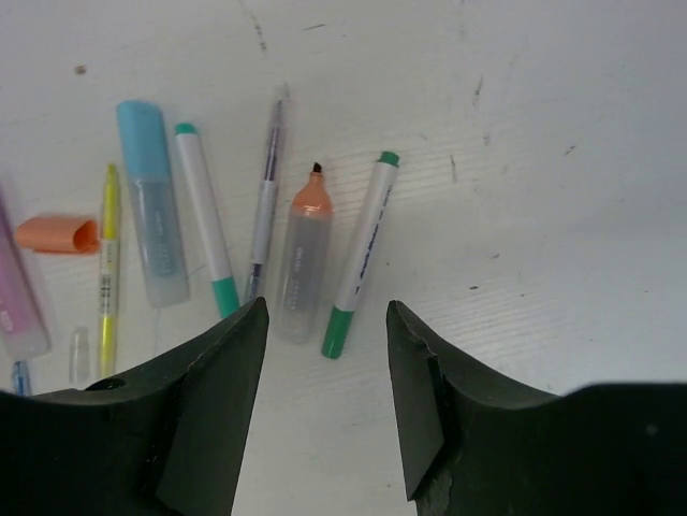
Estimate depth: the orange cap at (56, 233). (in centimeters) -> 24.5 cm
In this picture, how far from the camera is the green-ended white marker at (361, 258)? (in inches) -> 9.7 in
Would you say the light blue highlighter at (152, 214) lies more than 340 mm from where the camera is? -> Nope
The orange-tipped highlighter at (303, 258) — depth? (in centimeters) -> 24.6 cm
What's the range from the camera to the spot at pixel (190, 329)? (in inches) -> 10.4 in
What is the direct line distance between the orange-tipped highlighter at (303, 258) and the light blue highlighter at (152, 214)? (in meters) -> 0.090 m
